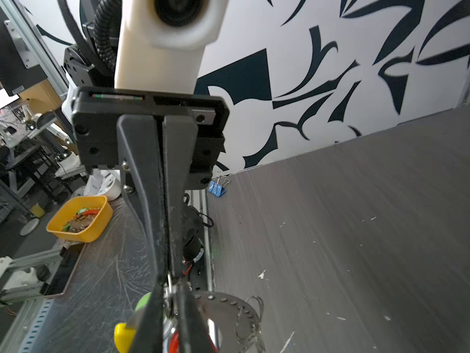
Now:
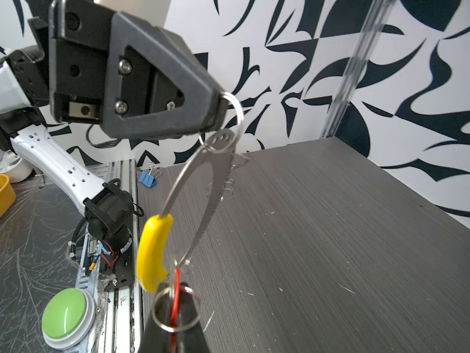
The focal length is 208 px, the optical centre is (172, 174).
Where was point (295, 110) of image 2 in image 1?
[404, 78]
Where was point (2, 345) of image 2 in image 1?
[111, 331]
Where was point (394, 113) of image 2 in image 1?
out of view
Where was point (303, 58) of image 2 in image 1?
[407, 10]
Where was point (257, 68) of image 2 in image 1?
[333, 45]
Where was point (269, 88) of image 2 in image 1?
[356, 63]
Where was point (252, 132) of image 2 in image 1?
[340, 118]
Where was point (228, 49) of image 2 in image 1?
[291, 37]
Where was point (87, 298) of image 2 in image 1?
hidden
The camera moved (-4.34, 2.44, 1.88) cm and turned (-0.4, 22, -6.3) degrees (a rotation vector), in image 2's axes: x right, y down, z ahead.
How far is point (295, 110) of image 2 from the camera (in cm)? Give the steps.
Match in image 1: (404, 78)
Lens distortion: small, but non-square pixels can throw off triangulation
Depth: about 72.2 cm
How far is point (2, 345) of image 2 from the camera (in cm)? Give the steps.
Match in image 1: (111, 331)
Lens distortion: small, but non-square pixels can throw off triangulation
Depth: about 35.2 cm
